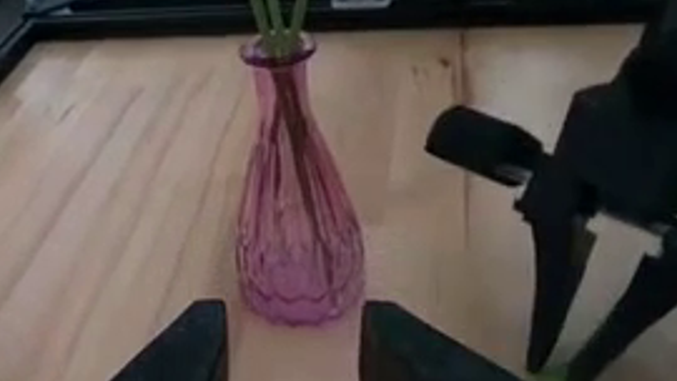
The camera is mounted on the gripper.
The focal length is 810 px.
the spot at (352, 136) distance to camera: 57 cm.
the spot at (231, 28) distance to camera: 72 cm.
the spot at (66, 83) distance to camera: 67 cm.
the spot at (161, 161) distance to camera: 56 cm.
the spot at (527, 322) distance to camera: 42 cm.
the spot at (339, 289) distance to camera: 42 cm.
